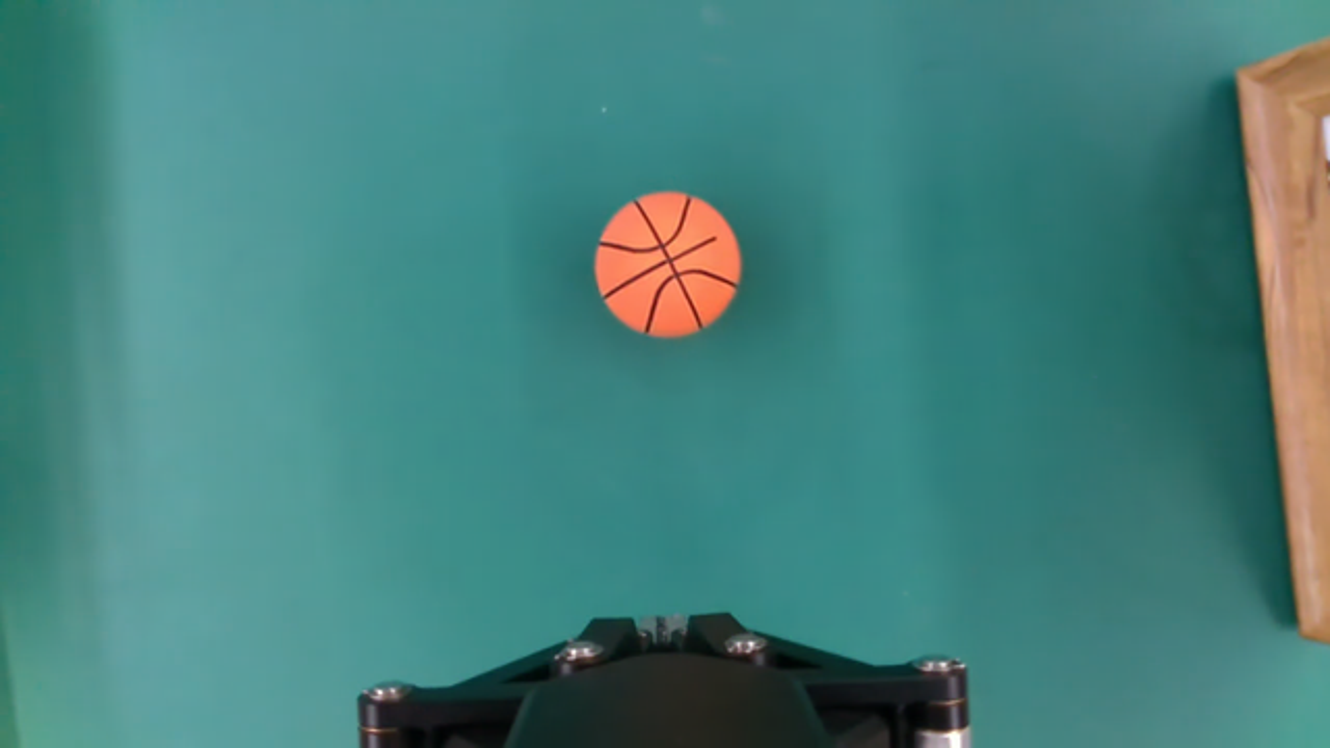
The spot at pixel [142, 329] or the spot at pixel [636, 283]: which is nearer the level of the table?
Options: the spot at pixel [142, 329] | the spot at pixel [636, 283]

the spot at pixel [142, 329]

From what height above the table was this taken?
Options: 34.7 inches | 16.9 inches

16.9 inches

